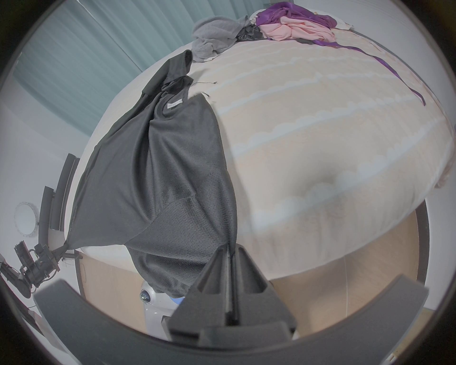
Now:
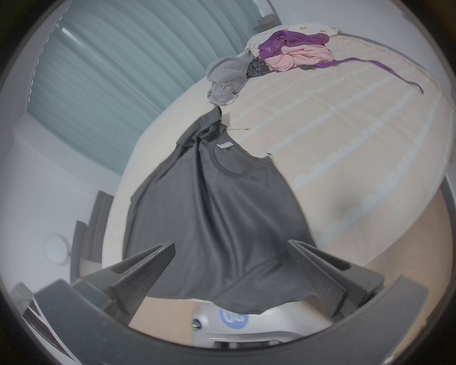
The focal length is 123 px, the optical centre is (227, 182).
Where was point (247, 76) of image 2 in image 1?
[237, 39]
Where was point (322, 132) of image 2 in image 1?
[300, 93]
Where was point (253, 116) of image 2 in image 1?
[227, 71]
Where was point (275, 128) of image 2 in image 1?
[245, 83]
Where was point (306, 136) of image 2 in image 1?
[278, 93]
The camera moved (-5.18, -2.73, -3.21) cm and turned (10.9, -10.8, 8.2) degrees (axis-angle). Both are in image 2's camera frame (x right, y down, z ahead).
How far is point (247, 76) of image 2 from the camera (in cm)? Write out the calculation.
Same point in image 1: (237, 39)
Lens distortion: too large to triangulate
Depth ≈ 39.4 cm
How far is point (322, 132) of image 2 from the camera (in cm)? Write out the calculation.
Same point in image 1: (300, 93)
Lens distortion: too large to triangulate
Depth ≈ 16.5 cm
